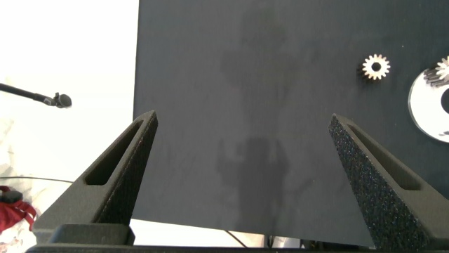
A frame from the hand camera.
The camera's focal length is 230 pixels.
How wide must the gripper open to fit around the smaller gear at column 376, row 66 in centimetres? Answer: 4 centimeters
How far does the camera sit from the bright round silver base plate at column 429, row 114 in centimetres? Answer: 38 centimeters
Can you measure the smaller gear at column 376, row 66 to the bright round silver base plate at column 429, row 114 in centimetres? Answer: 12 centimeters
How far back from the lens is the smaller gear at column 376, row 66 in centimetres? Answer: 38 centimeters
